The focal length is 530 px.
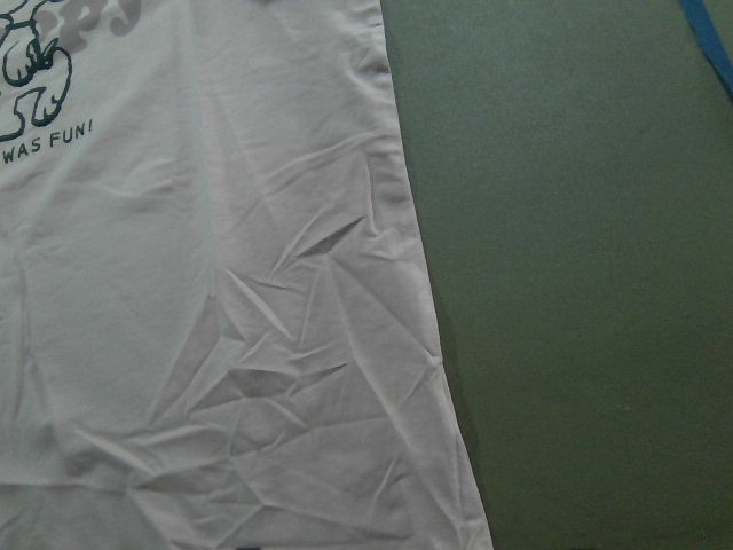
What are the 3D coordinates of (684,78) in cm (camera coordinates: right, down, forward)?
(14.9, -9.2, 24.9)

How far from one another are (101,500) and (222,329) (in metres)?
0.106

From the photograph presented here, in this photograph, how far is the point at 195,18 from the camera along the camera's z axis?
327mm

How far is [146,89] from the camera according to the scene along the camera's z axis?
1.057 ft

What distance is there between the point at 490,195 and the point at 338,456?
145mm

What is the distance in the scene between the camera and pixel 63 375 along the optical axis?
0.952ft

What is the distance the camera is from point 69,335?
0.295 m

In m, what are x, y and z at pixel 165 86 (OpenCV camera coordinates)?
(-0.122, -0.113, 0.320)

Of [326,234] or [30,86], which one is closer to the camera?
[326,234]

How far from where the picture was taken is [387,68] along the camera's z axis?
28.9 cm

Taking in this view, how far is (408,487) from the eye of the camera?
9.33 inches

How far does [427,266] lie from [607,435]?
0.108 m

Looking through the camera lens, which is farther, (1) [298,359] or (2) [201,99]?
(2) [201,99]

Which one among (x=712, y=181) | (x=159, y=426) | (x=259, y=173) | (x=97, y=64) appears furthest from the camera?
(x=97, y=64)

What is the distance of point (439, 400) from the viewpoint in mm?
242

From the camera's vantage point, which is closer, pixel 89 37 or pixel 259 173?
pixel 259 173

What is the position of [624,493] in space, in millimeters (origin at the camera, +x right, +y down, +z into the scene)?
(106, 91, 218)

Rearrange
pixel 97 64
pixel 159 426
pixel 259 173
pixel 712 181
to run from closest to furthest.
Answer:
pixel 712 181 < pixel 159 426 < pixel 259 173 < pixel 97 64

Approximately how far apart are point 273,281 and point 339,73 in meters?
0.122

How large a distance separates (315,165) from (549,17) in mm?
143

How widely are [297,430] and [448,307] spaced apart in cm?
9.3

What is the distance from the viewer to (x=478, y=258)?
25.4cm

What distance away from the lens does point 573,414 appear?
0.229m
